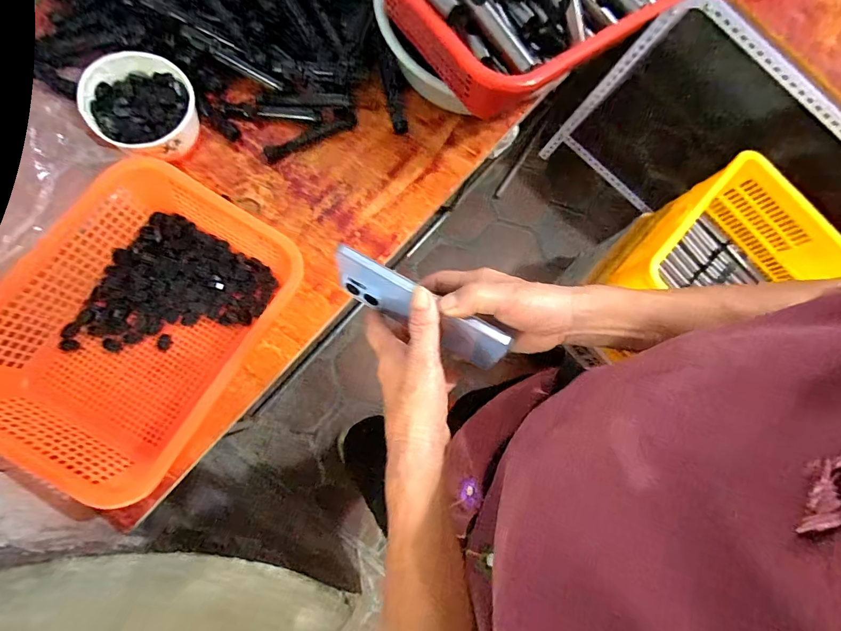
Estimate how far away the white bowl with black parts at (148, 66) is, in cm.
54.5
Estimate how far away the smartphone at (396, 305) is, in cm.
36.5
